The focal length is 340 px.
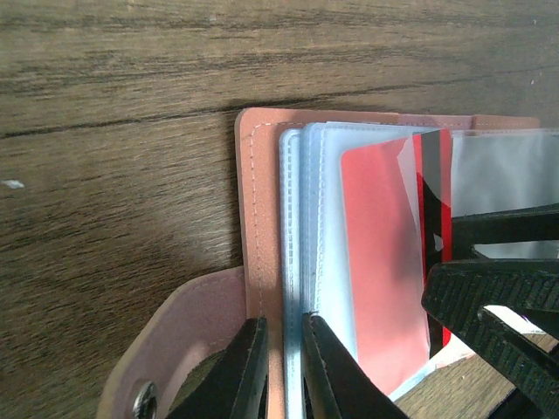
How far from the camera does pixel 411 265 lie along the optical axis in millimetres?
111

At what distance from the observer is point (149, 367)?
74 millimetres

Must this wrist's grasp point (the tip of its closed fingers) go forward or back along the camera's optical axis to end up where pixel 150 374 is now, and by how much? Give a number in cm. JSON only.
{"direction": "back", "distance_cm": 2.2}

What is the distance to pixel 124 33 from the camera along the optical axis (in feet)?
0.240

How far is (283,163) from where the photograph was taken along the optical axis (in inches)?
3.47

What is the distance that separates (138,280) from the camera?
8.0cm

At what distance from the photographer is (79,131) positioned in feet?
0.232

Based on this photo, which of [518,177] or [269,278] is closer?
[269,278]

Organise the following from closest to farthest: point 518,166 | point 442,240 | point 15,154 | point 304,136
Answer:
point 15,154 < point 304,136 < point 442,240 < point 518,166

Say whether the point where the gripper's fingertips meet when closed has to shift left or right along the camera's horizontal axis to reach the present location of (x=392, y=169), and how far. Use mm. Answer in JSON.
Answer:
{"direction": "right", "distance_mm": 32}

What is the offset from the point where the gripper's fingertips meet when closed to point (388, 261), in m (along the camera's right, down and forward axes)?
(0.032, -0.020, 0.010)

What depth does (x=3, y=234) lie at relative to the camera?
6.6 cm

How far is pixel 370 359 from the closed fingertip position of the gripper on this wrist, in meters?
0.034

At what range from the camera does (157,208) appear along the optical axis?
0.265 ft

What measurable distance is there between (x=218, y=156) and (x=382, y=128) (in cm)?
4.6

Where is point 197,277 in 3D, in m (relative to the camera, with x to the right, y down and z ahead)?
(-0.022, 0.017, 0.088)

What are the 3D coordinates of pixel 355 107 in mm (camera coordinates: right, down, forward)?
(23, -34, 110)

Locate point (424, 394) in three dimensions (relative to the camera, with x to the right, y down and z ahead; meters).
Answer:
(0.063, 0.081, 0.151)

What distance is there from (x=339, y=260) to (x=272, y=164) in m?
0.033

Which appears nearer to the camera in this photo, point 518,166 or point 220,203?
point 220,203

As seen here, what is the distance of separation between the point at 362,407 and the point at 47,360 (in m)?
0.066

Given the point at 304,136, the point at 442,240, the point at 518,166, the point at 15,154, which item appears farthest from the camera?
the point at 518,166

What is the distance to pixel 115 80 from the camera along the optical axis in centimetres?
7.3

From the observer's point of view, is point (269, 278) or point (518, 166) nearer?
point (269, 278)

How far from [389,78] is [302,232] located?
64mm

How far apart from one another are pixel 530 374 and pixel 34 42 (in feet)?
0.442

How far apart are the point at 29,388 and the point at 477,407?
20.1 cm
